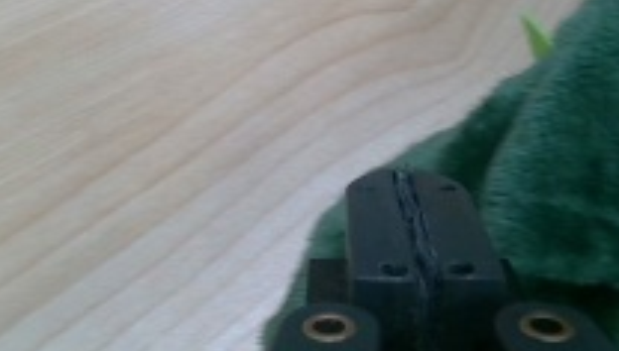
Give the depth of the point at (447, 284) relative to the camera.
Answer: Roughly 77 millimeters from the viewpoint.
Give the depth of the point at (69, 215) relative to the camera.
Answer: Roughly 175 millimeters from the viewpoint.
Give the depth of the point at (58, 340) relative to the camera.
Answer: Roughly 159 millimeters from the viewpoint.
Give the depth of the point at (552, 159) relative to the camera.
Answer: Roughly 93 millimeters from the viewpoint.
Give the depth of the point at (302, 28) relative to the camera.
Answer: Roughly 214 millimeters from the viewpoint.
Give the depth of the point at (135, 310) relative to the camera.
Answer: Roughly 164 millimeters from the viewpoint.
